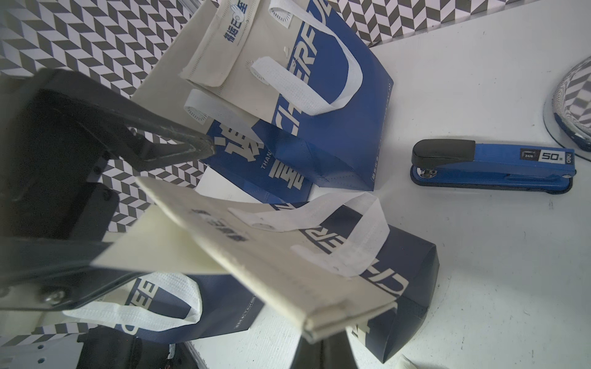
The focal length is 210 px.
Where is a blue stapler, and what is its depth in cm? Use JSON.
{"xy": [450, 163], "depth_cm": 24.1}
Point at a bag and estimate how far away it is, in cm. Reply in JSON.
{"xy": [274, 64], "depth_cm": 22.8}
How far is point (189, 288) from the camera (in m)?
0.24
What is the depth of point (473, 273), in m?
0.23
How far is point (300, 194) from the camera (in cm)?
37.5
